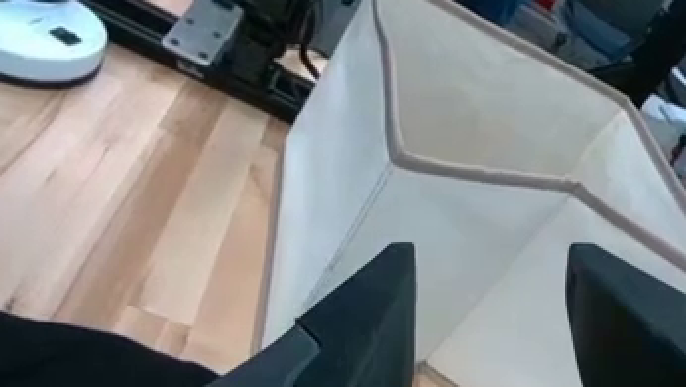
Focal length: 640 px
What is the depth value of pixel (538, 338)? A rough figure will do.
478 mm.
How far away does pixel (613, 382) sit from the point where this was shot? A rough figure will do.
81 mm.
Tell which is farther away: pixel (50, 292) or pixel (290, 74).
Pixel (290, 74).
